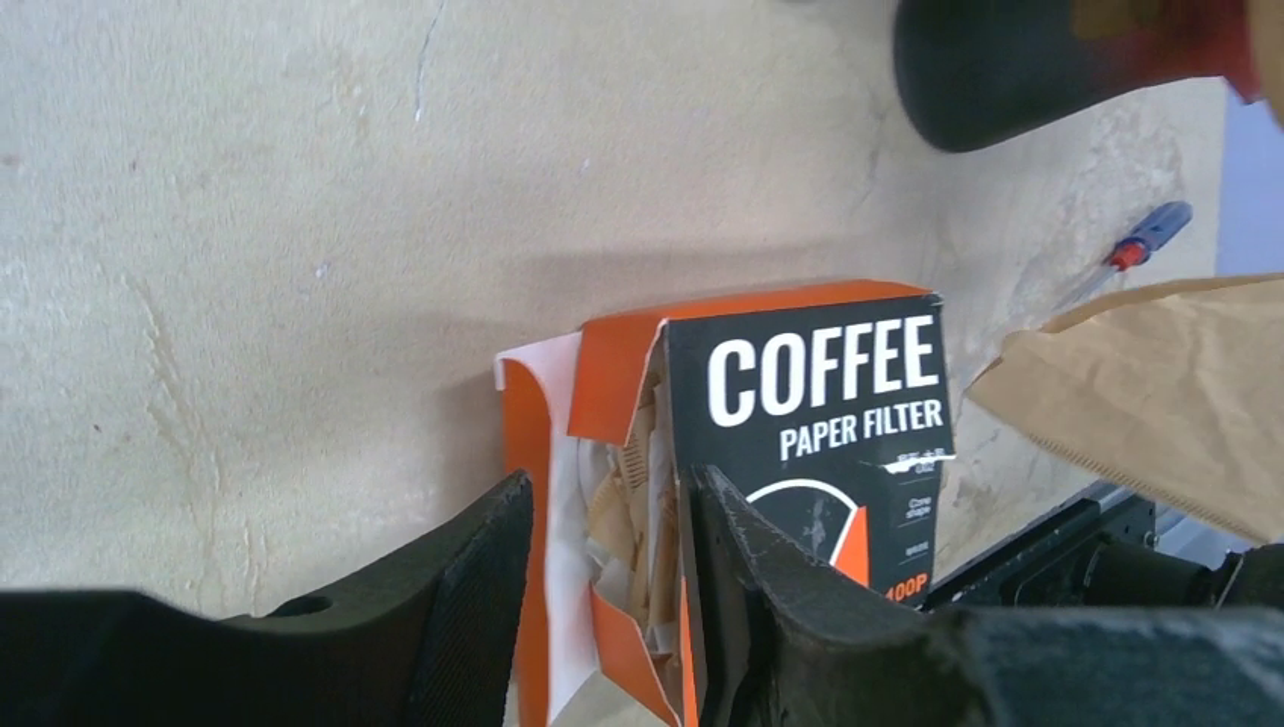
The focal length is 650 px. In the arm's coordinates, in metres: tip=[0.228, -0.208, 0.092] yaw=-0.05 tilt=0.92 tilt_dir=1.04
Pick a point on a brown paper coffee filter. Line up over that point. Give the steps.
Brown paper coffee filter: at (1139, 386)
Spot straight below the gripper: (501, 430)
Offset right in the image ~ 0.185 m
Offset up in the image ~ 0.016 m
Image right, in the arm's axes = (cos(yaw), sin(yaw)) = (cos(-0.05), sin(-0.05)) = (0.999, -0.050)
Image up, in the arm's axes = (-sin(yaw), cos(yaw)) = (0.050, 0.999)
Move = offset right * image right + offset up * image up = 0.185 * (0.999, -0.050) + 0.016 * (0.050, 0.999) = (0.186, 0.007) m
Target = tip + move = (0.228, -0.208) + (0.186, 0.007) = (0.414, -0.201) m
Length of the move = sqrt(0.186**2 + 0.007**2) = 0.186 m
Already lined up (within 0.02 m)? 0.186 >= 0.02, so no
